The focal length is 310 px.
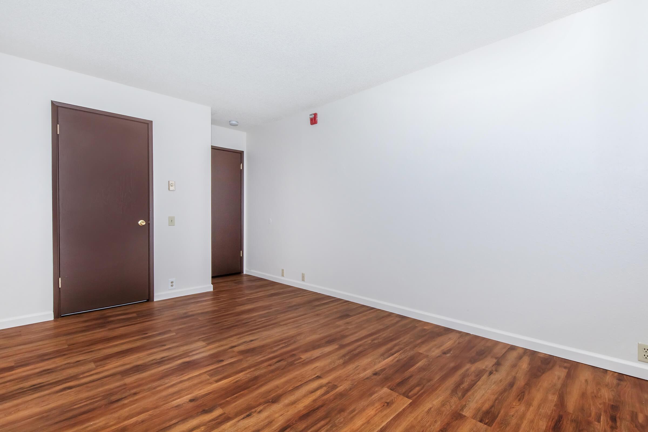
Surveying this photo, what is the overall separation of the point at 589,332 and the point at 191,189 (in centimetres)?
474

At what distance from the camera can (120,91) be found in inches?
154

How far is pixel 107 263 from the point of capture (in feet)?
12.5

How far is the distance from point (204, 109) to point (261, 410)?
4159 mm

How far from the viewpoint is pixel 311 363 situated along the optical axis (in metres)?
2.50

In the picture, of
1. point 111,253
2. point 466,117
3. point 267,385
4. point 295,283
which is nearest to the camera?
point 267,385

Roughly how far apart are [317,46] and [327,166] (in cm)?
184

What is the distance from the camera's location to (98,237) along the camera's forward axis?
12.3 feet

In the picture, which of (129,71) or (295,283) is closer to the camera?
(129,71)

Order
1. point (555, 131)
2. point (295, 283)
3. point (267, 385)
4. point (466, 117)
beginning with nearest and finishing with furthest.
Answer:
point (267, 385)
point (555, 131)
point (466, 117)
point (295, 283)

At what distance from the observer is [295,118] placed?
506 centimetres

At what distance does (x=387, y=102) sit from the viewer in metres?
3.84

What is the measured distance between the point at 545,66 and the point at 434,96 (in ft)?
3.29

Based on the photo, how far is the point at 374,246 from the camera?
157 inches

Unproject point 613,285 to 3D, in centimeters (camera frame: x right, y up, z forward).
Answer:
(222, -53, 240)

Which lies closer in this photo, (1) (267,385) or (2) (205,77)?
(1) (267,385)

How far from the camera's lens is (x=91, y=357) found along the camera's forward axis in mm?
2572

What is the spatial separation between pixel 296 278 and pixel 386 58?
3413 mm

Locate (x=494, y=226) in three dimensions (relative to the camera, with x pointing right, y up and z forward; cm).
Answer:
(163, -10, 300)

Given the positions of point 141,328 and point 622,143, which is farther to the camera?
point 141,328

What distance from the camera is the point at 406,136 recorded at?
3.66m

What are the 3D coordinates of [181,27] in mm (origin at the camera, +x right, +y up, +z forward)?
(-1213, 1602, 2670)

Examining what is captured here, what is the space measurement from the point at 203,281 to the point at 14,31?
339 centimetres
